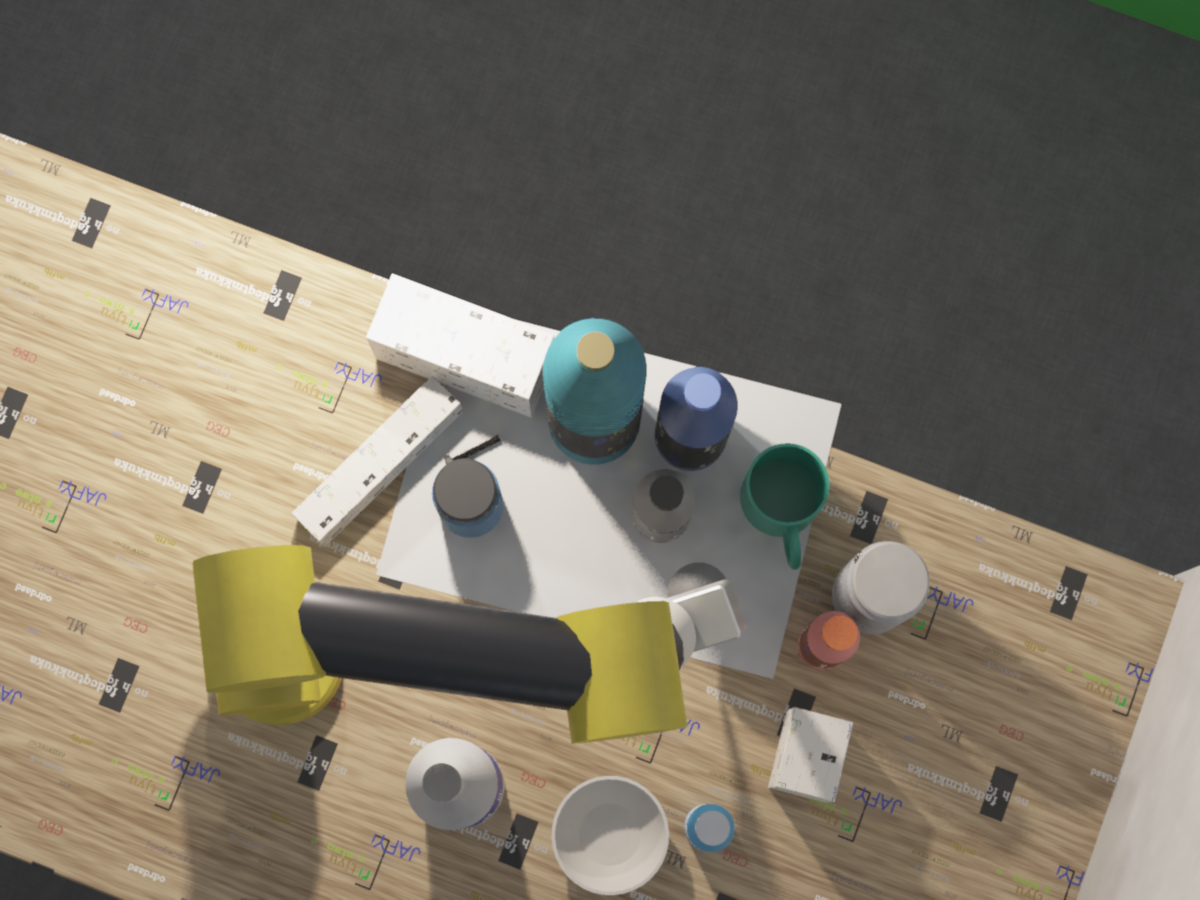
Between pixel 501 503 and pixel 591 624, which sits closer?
pixel 591 624

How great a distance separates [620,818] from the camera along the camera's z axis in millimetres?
1964

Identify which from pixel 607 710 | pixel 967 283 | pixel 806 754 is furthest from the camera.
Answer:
pixel 967 283

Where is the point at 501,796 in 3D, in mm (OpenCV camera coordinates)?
(-89, 314, 1934)

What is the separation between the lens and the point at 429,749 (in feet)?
5.845

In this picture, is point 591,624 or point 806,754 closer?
point 591,624

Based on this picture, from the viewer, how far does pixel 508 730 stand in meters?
1.980

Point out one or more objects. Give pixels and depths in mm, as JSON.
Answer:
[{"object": "box", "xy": [378, 461], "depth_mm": 1976}]

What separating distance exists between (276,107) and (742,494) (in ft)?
4.215

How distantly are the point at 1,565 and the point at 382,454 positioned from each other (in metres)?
0.375

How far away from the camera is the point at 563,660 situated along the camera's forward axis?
1607 mm

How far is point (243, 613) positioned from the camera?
1.563 m

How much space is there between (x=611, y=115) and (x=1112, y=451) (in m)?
0.836

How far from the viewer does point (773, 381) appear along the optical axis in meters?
2.941

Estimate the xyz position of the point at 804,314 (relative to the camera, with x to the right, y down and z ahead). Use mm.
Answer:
(283, -188, 2957)

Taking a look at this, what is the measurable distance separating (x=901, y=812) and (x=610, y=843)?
27.0 cm

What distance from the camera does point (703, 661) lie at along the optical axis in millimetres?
1992

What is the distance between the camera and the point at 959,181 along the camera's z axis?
299.0 centimetres
